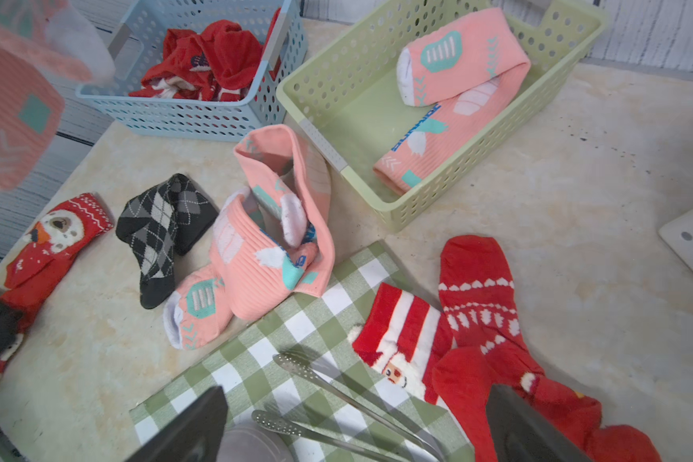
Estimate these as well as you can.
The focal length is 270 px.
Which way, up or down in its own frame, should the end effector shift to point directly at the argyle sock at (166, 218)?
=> down
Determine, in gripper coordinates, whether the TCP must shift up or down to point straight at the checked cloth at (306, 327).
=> down
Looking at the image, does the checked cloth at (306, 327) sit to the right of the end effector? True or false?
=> False.
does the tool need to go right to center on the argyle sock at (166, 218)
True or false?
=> False.
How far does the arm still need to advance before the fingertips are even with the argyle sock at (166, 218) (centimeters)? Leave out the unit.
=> 26.7
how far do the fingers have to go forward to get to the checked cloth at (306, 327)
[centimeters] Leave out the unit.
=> 15.0
